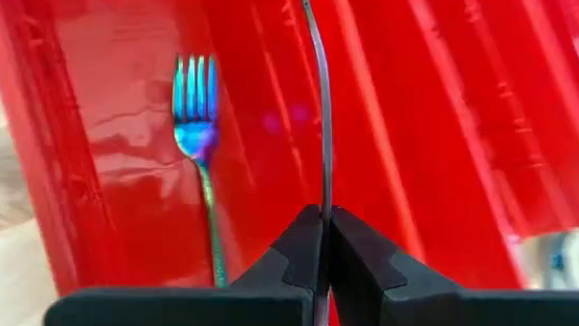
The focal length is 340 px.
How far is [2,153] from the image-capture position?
0.490 feet

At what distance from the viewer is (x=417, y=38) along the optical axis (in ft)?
0.469

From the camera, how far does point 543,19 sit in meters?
0.183

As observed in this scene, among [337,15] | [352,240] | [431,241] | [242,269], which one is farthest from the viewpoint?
[242,269]

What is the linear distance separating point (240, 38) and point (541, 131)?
0.588 feet

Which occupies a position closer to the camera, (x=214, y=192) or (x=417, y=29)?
(x=417, y=29)

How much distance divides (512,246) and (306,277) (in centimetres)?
12.3

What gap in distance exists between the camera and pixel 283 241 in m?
0.077

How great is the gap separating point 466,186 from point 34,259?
0.195 m

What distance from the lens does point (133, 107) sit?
0.580 feet

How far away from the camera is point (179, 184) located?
7.16 inches

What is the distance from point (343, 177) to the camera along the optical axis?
0.143 m

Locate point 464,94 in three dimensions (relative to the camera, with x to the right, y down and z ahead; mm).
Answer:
(111, -44, 217)

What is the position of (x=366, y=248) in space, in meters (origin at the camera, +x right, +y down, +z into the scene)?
(0.016, 0.018, 0.073)

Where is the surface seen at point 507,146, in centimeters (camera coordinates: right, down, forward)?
(13.6, -1.0, 21.4)

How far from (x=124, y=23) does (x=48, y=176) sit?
0.122 meters

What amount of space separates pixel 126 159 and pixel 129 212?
0.027 m

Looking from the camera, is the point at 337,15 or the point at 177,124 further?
the point at 177,124

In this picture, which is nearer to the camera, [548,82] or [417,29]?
[417,29]

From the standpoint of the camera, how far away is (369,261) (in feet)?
0.221

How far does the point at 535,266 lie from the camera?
1.070 ft

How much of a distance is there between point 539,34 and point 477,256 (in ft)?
0.404

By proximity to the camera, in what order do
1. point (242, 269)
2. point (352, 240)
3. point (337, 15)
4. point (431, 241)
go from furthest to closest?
point (242, 269) > point (431, 241) > point (337, 15) > point (352, 240)
